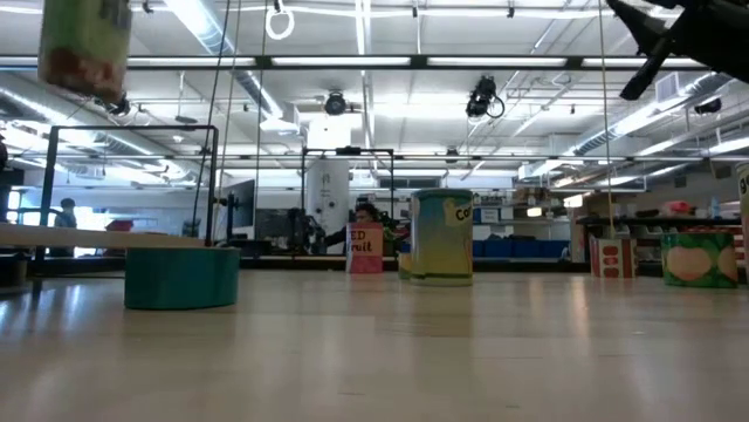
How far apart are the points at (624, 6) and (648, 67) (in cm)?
7.8
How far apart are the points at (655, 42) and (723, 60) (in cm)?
6.8
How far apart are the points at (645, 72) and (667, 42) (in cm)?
4.3
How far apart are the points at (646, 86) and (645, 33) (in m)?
0.060
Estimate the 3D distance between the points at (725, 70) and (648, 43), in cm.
7.9
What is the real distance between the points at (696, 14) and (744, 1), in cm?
4.6
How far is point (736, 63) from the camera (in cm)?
39.4
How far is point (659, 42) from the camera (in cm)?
43.9
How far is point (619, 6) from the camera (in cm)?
44.6
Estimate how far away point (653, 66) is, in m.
0.458
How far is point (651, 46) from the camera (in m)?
0.442
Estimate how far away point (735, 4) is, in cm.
40.5
